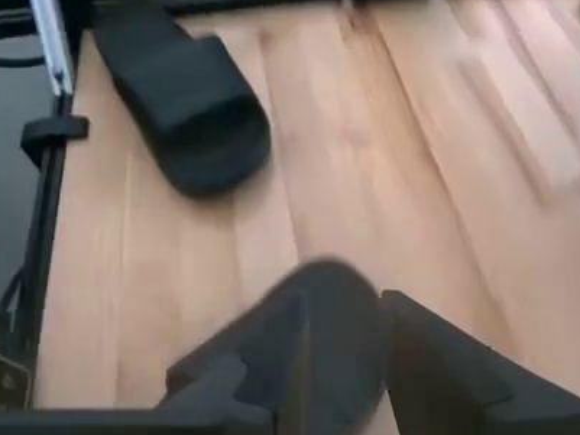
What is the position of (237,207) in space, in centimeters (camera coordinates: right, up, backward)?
(-4.4, 0.8, -40.1)

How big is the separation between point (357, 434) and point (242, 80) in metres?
0.30

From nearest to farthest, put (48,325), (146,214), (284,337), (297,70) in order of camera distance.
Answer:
(284,337), (48,325), (146,214), (297,70)

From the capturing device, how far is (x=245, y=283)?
1.176 feet

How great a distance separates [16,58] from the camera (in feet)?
1.75

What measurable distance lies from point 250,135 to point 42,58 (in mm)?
284

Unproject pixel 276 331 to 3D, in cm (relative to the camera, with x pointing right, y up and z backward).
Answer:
(-0.2, -2.0, -8.1)

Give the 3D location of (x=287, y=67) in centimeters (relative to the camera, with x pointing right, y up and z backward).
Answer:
(-0.3, 16.0, -50.2)

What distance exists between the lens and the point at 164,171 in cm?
40.4

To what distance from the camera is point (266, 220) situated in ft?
1.28

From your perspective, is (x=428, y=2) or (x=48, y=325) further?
(x=428, y=2)

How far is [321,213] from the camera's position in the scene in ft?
1.28

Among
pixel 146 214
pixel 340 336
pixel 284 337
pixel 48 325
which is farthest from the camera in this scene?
pixel 146 214

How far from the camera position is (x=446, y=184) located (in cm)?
40.3

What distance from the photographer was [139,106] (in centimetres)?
40.9

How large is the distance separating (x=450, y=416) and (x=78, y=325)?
1.105 ft

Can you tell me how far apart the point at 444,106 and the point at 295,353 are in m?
0.43

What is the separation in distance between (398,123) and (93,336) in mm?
320

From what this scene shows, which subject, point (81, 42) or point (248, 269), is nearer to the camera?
point (248, 269)

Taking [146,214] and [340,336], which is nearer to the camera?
[340,336]

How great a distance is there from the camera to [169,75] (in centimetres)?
41.2

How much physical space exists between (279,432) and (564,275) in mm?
355

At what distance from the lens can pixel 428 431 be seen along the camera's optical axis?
0.08 m
